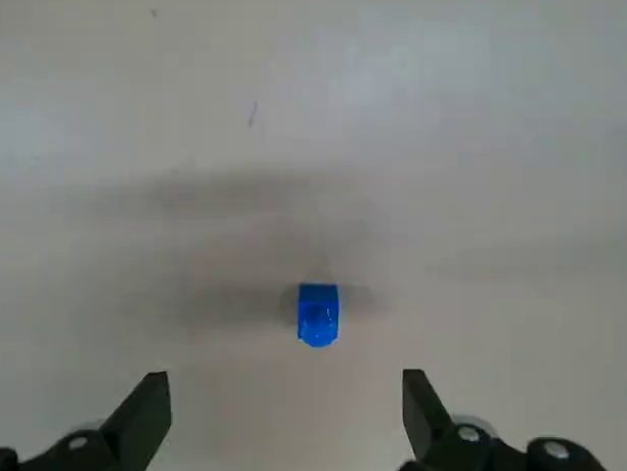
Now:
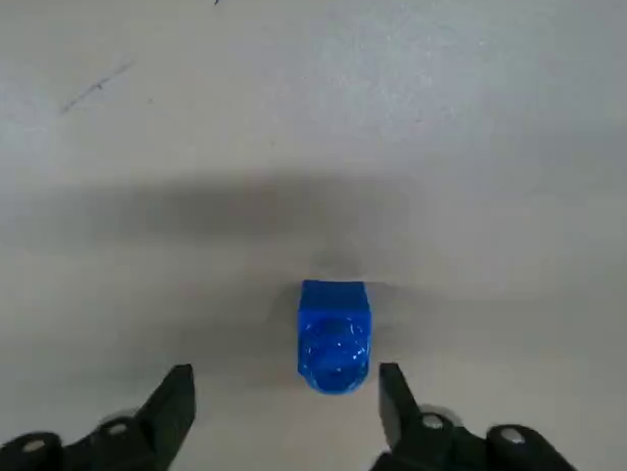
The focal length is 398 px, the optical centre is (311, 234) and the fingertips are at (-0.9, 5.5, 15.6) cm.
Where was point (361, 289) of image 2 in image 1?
[333, 291]
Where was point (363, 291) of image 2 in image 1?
[336, 292]
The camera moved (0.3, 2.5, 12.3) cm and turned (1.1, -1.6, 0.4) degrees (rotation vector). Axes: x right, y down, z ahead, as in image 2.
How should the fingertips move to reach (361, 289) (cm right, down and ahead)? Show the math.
Same point in image 1: (333, 291)
Lens distortion: small
Corrected for the turn = (333, 291) rotated by (-1.1, 1.6, -0.4) degrees = (345, 299)
Shift in x = 345 − 361 = -16 px
Pixels from centre = 345 − 311 = 34 px
Depth = (focal length × move right − pixels from centre × move ahead) ÷ shift = (398 × 0.3 − 34 × 12.3) ÷ (-16) = (119.4 − 418.2) ÷ (-16) = -298.8 ÷ (-16) = 18.7 cm
Right of the camera = (x − centre x) × depth ÷ focal length = (361 − 311) × 18.7 ÷ 398 = 2.3 cm
Down from the camera = (y − centre y) × depth ÷ focal length = (289 − 234) × 18.7 ÷ 398 = 2.6 cm
Offset = (right, down, depth) − fingertips = (2.3, 2.6, 18.7) − (-0.9, 5.5, 15.6) = (3.2, -2.9, 3.1) cm
If I closed now, would that point be between the fingertips? no
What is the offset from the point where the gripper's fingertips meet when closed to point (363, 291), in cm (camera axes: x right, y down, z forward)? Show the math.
Same point in image 1: (336, 292)
Lens distortion: small, but the shift is too small to rely on once the turn is undone
Estimated depth ≈ 18.5 cm
Right of the camera = (x − centre x) × depth ÷ focal length = (363 − 311) × 18.5 ÷ 398 = 2.4 cm
Down from the camera = (y − centre y) × depth ÷ focal length = (291 − 234) × 18.5 ÷ 398 = 2.6 cm
Offset = (right, down, depth) − fingertips = (2.4, 2.6, 18.5) − (-0.9, 5.5, 15.6) = (3.3, -2.9, 2.9) cm
If I closed now, would that point be between the fingertips? no
